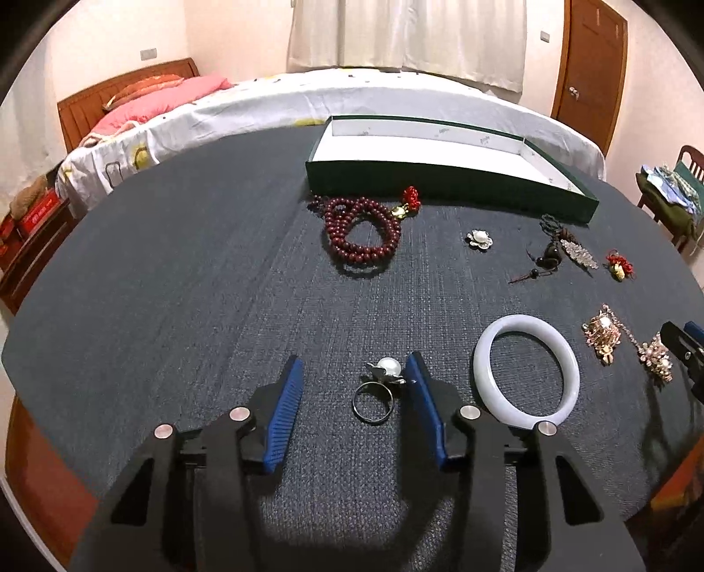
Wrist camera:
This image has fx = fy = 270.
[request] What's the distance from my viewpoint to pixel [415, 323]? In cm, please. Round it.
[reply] around 14 cm
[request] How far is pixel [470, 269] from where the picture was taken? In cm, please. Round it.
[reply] around 17 cm
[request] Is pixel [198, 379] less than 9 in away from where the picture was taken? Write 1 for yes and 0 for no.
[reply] 1
